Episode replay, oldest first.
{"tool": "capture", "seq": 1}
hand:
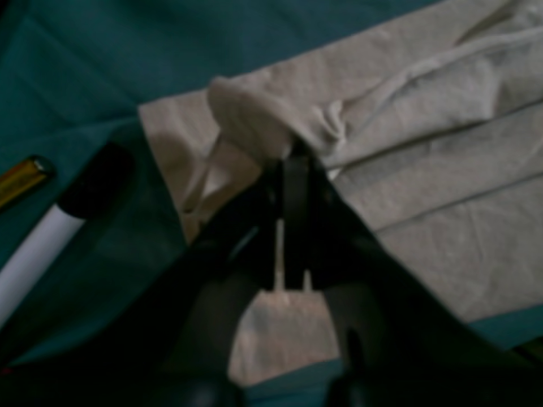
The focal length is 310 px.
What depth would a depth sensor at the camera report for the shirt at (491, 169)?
17 centimeters or so.

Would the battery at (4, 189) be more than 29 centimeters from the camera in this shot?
No

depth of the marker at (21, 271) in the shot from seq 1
Looks like 17 centimeters.

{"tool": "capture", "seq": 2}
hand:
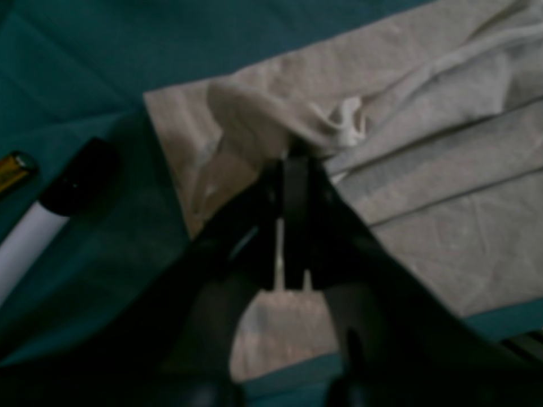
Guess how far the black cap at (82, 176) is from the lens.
The camera is 16 centimeters from the black cap at (82, 176).

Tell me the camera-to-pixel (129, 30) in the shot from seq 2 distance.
Its depth is about 16 centimeters.

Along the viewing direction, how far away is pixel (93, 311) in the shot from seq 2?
17 centimeters, roughly.

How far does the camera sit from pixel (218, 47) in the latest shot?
Around 16 centimeters.

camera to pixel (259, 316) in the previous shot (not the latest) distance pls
Close to 18 centimeters.

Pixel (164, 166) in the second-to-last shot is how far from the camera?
Its depth is about 17 centimeters.

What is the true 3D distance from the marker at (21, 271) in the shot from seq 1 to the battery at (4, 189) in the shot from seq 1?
Roughly 4 centimeters in a straight line.

